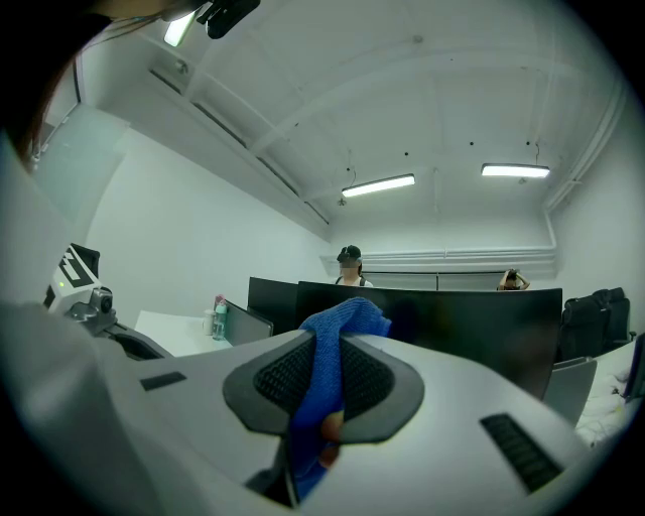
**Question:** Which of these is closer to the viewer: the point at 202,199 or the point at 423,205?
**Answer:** the point at 202,199

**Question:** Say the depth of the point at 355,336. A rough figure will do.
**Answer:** 0.1 m

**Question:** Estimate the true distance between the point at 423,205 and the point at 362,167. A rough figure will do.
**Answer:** 1.6 m

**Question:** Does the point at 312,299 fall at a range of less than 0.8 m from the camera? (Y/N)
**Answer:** Y

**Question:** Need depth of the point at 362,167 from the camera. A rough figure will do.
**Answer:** 2.6 m

